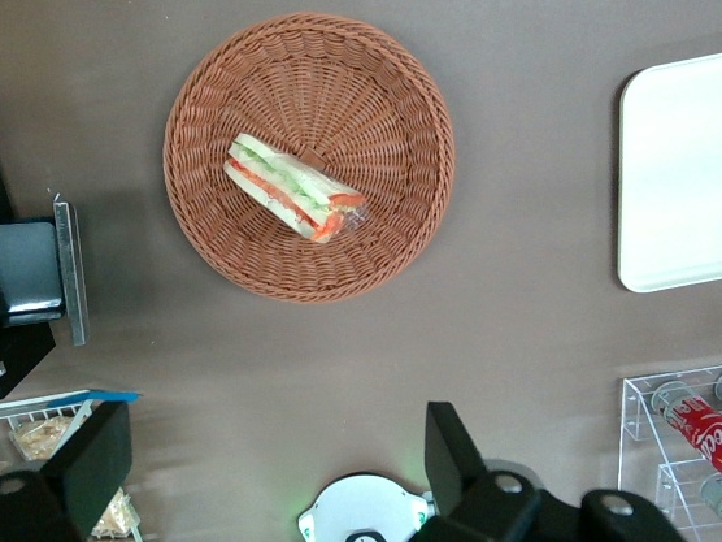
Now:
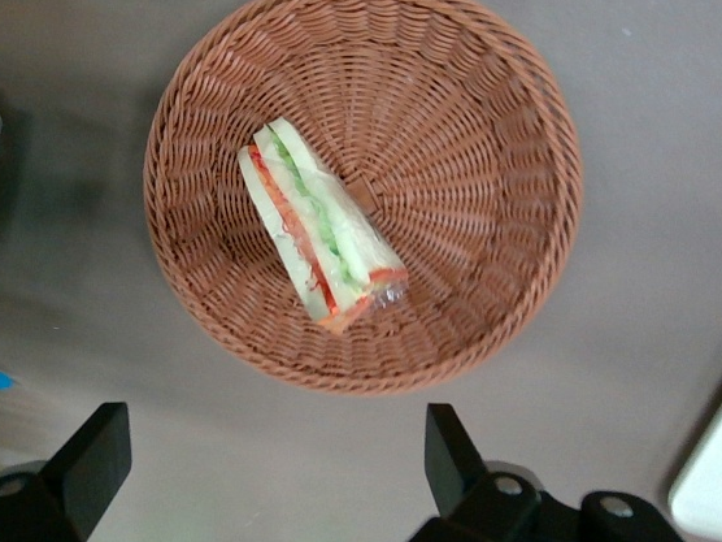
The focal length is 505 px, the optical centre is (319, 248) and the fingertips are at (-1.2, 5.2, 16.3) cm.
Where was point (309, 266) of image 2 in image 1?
[293, 210]
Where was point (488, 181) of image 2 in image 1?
[388, 115]
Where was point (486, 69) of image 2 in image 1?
[349, 48]
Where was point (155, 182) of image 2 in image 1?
[180, 207]
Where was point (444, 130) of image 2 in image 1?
[344, 96]
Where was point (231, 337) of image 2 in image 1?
[270, 287]
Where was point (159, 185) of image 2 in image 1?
[183, 207]
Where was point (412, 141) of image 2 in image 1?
[327, 111]
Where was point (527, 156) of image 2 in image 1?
[402, 89]
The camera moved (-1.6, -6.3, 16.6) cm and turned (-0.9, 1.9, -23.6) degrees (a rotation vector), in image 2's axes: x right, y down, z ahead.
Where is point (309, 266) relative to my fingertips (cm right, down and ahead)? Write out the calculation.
Match in image 1: (293, 210)
Lens distortion: small
Corrected for the turn = (293, 210) rotated by (0.9, -1.9, 23.6) degrees = (296, 191)
Parallax in y = 191 - 266 = -75 px
Pixels from centre = 191 - 248 = -57 px
Depth = (focal length * move down - pixels from centre * move ahead) / parallax = (505 * (-6.3) - (-57) * 16.6) / (-75) = (-3181.5 - (-946.2)) / (-75) = -2235.3 / (-75) = 29.8 cm
Right of the camera = (x - centre x) * depth / focal length = (309 - 319) * 29.8 / 505 = -0.6 cm
Down from the camera = (y - centre y) * depth / focal length = (266 - 248) * 29.8 / 505 = 1.1 cm
Offset = (right, down, depth) - fingertips = (-0.6, 1.1, 29.8) - (-1.2, 5.2, 16.3) = (0.6, -4.1, 13.5) cm
Would closing now pinch that exact spot? no
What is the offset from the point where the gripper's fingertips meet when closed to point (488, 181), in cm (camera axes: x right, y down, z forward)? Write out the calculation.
Match in image 1: (388, 115)
Lens distortion: small
Corrected for the turn = (388, 115) rotated by (0.9, -1.9, 23.6) degrees = (421, 143)
Parallax in x = 421 - 488 = -67 px
Pixels from centre = 421 - 319 = 102 px
Depth = (focal length * move right - pixels from centre * move ahead) / parallax = (505 * (-1.6) - 102 * 16.6) / (-67) = (-808 - 1693.2) / (-67) = -2501.2 / (-67) = 37.3 cm
Right of the camera = (x - centre x) * depth / focal length = (488 - 319) * 37.3 / 505 = 12.5 cm
Down from the camera = (y - centre y) * depth / focal length = (181 - 248) * 37.3 / 505 = -4.9 cm
Offset = (right, down, depth) - fingertips = (12.5, -4.9, 37.3) - (-1.2, 5.2, 16.3) = (13.7, -10.1, 21.0) cm
Would closing now pinch that exact spot? no
